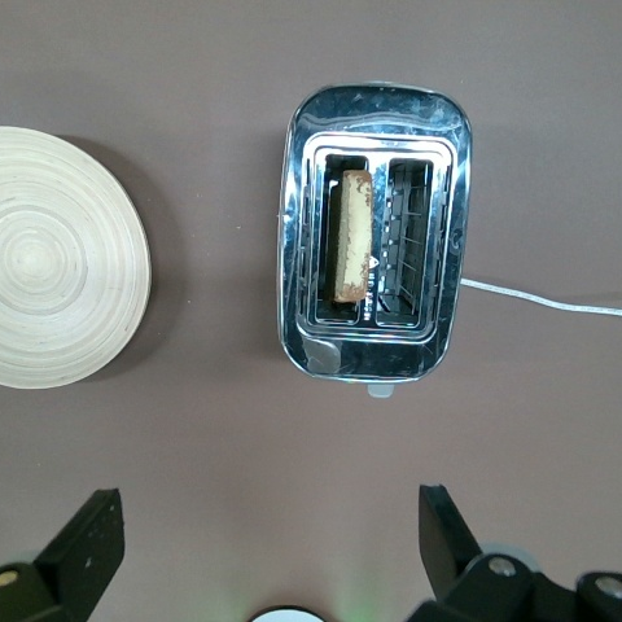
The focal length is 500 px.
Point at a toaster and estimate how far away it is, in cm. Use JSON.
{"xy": [377, 152], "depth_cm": 40.2}
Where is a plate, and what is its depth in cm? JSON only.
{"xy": [21, 252], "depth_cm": 59.6}
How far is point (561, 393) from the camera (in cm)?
62.4
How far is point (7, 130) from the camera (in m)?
0.54
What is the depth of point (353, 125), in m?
0.40
